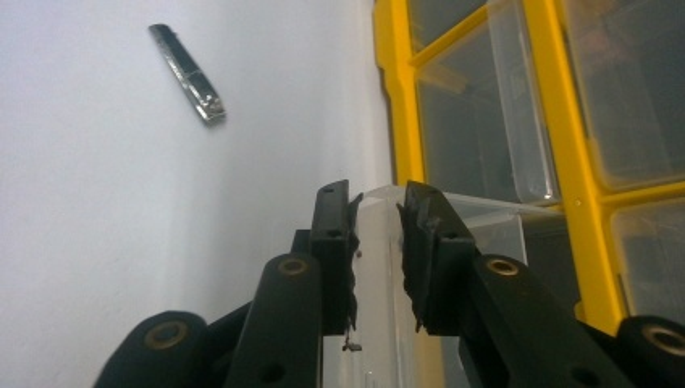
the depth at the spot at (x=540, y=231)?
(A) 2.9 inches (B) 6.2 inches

B

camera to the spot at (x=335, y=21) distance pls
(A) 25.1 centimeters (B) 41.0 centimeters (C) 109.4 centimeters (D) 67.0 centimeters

A

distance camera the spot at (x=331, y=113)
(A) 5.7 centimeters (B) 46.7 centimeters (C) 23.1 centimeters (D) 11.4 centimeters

C

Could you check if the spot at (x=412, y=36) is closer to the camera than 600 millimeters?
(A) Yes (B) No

A

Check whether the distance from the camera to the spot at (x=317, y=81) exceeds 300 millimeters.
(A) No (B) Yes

A

